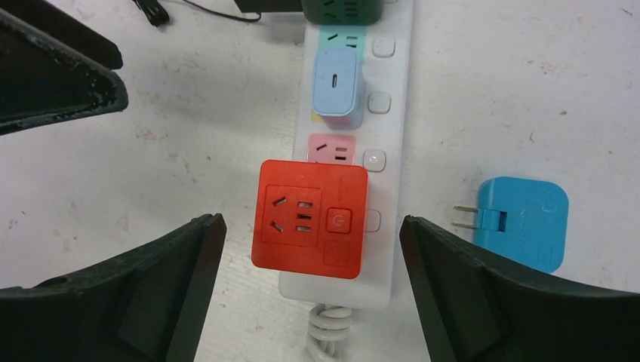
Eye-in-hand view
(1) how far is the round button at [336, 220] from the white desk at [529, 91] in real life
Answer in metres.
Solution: Best guess: 0.194 m.
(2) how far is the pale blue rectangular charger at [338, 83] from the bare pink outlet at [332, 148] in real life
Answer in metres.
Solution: Best guess: 0.054 m.
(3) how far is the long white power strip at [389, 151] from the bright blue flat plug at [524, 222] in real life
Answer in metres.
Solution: Best guess: 0.106 m.
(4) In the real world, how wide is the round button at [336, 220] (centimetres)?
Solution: Probably around 1.2 cm.
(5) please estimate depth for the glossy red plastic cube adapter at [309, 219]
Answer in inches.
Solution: About 6.8 in.
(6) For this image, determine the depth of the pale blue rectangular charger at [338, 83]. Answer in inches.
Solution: Roughly 7.6 in from the viewpoint.
